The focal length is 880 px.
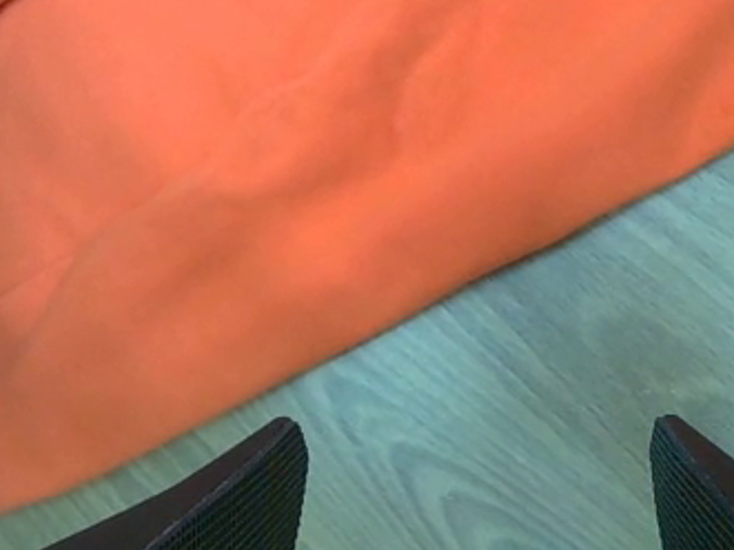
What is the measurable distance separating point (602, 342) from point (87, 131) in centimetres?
18.2

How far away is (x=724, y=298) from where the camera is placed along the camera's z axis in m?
0.228

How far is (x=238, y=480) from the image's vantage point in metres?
0.118

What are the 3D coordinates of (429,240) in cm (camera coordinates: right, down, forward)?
(1.9, -1.0, 26.0)

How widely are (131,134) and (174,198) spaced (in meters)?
0.029

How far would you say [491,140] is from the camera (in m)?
0.253

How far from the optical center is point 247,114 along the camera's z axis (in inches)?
11.07

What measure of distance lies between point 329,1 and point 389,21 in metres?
0.022

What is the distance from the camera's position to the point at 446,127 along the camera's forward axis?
0.259 metres

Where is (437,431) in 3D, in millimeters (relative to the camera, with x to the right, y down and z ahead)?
(21, 46, 258)

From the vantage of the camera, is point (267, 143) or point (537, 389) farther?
point (267, 143)

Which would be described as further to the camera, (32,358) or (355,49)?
(32,358)

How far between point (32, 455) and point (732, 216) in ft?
0.766

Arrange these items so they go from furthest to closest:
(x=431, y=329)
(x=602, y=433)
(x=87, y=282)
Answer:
(x=87, y=282)
(x=431, y=329)
(x=602, y=433)

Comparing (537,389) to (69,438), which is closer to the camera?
(537,389)

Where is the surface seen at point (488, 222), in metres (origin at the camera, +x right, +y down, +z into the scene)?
(0.036, -0.015, 0.253)

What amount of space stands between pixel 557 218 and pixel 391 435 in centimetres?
8.1

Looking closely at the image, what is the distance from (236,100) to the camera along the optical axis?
0.285 m

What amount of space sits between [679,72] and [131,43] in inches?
6.88

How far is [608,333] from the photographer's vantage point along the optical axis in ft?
0.787

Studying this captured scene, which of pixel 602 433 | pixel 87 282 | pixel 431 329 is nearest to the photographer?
pixel 602 433

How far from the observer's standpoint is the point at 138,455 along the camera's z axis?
29.2 centimetres

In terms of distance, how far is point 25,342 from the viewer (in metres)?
0.306
